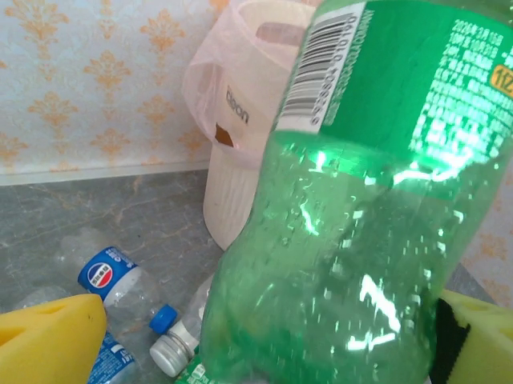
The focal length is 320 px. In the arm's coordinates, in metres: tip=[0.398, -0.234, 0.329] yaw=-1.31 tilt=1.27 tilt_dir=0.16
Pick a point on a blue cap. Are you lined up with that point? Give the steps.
Blue cap: pixel (163, 320)
Spot straight below the gripper: (256, 309)
Error right in the image ≈ -0.022 m
Error up in the image ≈ 0.108 m (measured parallel to the ground, though from here the point appears below the landing spot)
Image right, in the arm's axes = (cos(yaw), sin(yaw)) = (cos(-1.31), sin(-1.31)) = (0.258, -0.966)
Image up, in the arm's axes = (-sin(yaw), cos(yaw)) = (0.966, 0.258)
Move = error right × image right + error up × image up = -0.022 × (0.258, -0.966) + 0.108 × (0.966, 0.258) = (0.099, 0.049) m
Target = tip + move = (0.398, -0.234) + (0.099, 0.049) = (0.497, -0.185) m
Length of the move = √(0.099² + 0.049²) = 0.110 m
Lined up (within 0.02 m)? 0.110 ≥ 0.02, so no
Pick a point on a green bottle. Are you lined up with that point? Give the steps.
Green bottle: pixel (387, 155)
Spot straight below the gripper: (256, 309)
Error right in the image ≈ 0.016 m
Error up in the image ≈ 0.017 m
Image right, in the arm's axes = (cos(yaw), sin(yaw)) = (cos(-1.31), sin(-1.31)) = (0.258, -0.966)
Image up, in the arm's axes = (-sin(yaw), cos(yaw)) = (0.966, 0.258)
Move = error right × image right + error up × image up = 0.016 × (0.258, -0.966) + 0.017 × (0.966, 0.258) = (0.021, -0.011) m
Target = tip + move = (0.398, -0.234) + (0.021, -0.011) = (0.419, -0.245) m
Length of the move = √(0.021² + (-0.011)²) = 0.024 m
Lined up (within 0.02 m)? 0.024 ≥ 0.02, so no
